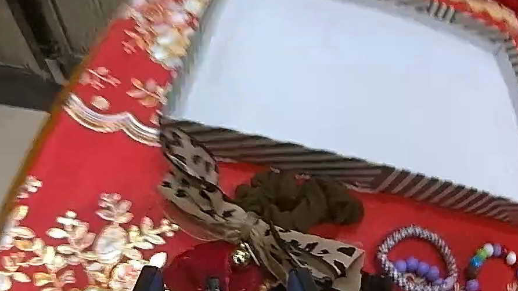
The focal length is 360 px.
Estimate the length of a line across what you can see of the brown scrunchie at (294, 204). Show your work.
Physical size ≈ 8.2 cm
Opposite edges: (235, 191), (363, 214)
Apparent size = √((363 − 235)² + (214 − 191)²) = 130 px
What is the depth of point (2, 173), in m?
1.160
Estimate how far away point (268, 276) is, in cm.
20.6
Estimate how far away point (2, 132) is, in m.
1.234
